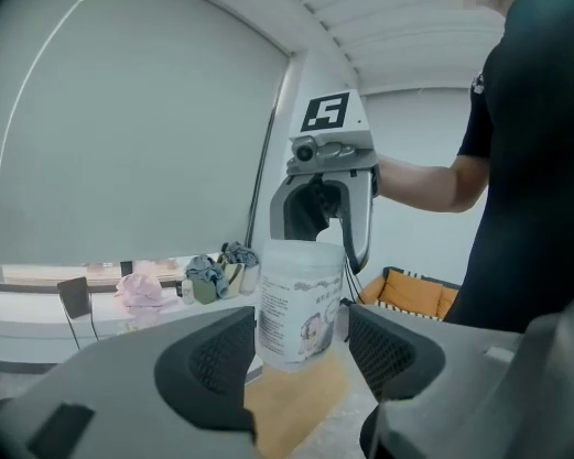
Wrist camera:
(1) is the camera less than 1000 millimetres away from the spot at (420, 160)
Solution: no
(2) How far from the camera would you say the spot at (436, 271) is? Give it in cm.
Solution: Maybe 124 centimetres.
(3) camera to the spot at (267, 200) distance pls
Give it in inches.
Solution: About 54 inches from the camera.
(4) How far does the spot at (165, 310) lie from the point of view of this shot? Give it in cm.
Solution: It's about 85 centimetres away.
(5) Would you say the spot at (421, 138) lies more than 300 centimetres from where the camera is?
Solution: no
